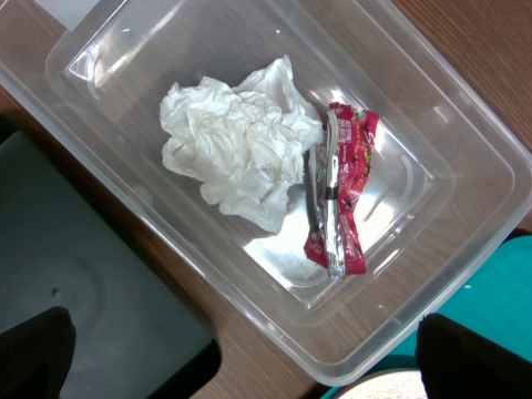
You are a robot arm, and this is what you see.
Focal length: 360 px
Which lies at a greater distance from the gripper's fingertips, the red-and-white wrapper or the black tray at column 23, row 276?
The black tray.
Which side of the image would the crumpled napkin at column 236, row 144 move toward on its way to the red-and-white wrapper, the left or the right?
Right.
Does the crumpled napkin at column 236, row 144 need to move down or up in the image so that it reaches the black tray at column 23, row 276?
Down.
Would the fingertips move past the crumpled napkin at column 236, row 144 with the gripper advancing 0.4 m?
Yes.
